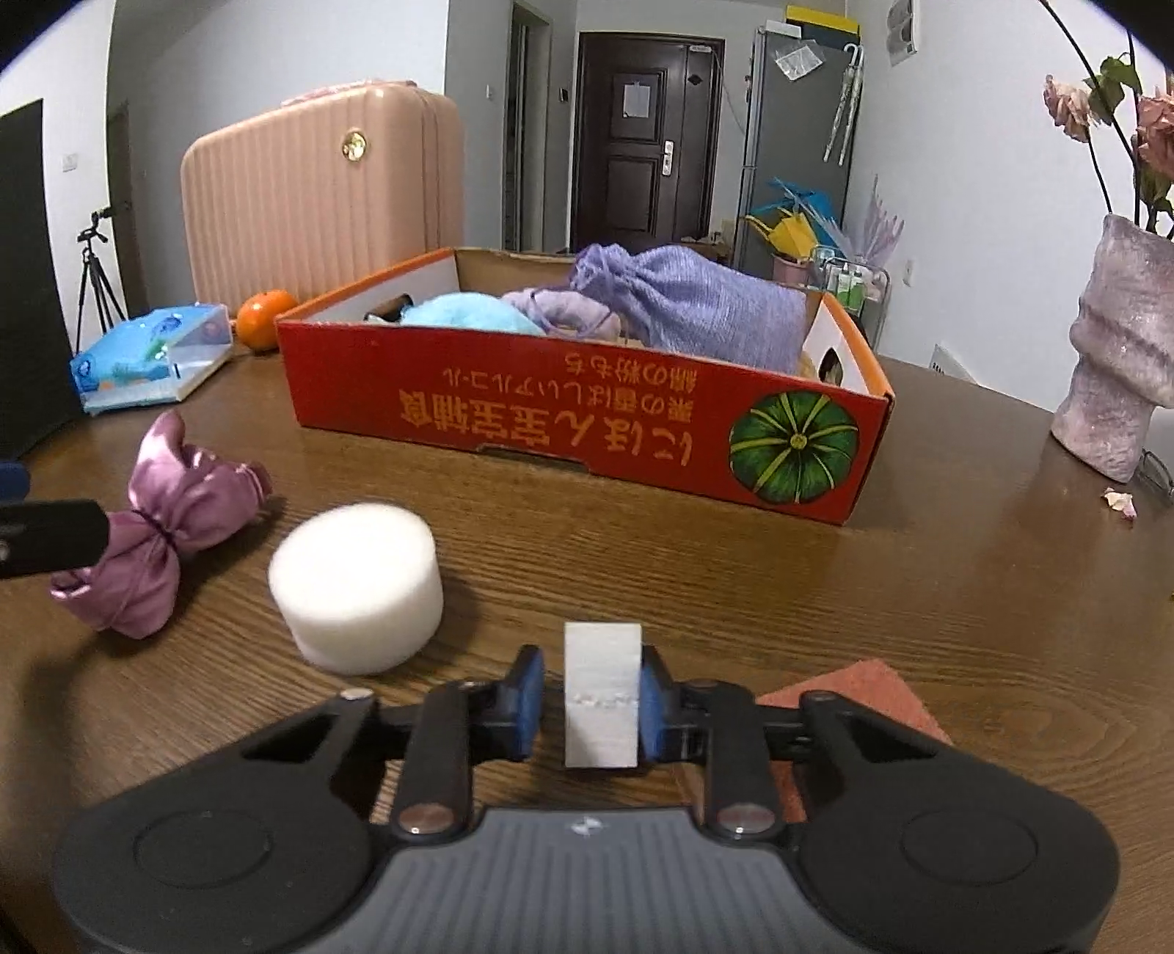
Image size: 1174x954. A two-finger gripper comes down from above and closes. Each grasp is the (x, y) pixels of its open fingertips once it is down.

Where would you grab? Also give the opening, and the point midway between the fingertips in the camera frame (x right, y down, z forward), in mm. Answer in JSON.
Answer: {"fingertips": [[263, 638], [467, 571]], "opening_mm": 82, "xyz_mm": [-81, 27, 185]}

